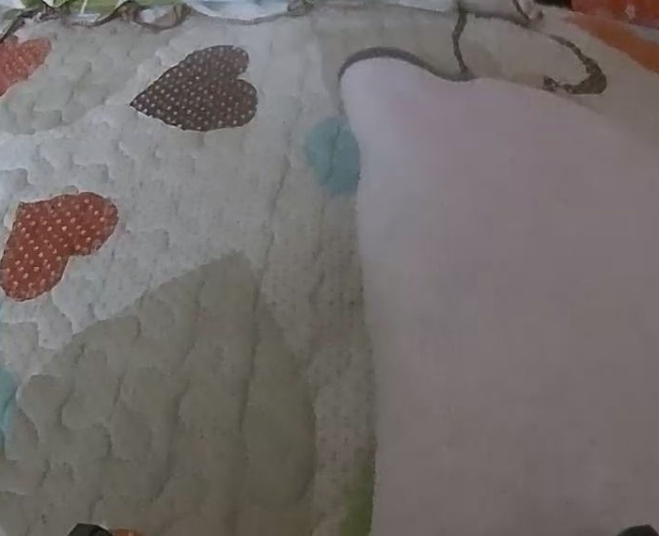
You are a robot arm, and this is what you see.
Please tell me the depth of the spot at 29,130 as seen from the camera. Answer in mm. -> Somewhere near 282mm.
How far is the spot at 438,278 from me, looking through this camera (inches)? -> It's 6.0in away.
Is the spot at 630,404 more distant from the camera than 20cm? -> no
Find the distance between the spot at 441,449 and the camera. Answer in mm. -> It's roughly 120mm from the lens.
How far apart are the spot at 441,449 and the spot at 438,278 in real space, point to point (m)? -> Looks like 0.049m.
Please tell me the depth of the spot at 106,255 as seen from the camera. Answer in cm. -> The spot at 106,255 sits about 22.7cm away.
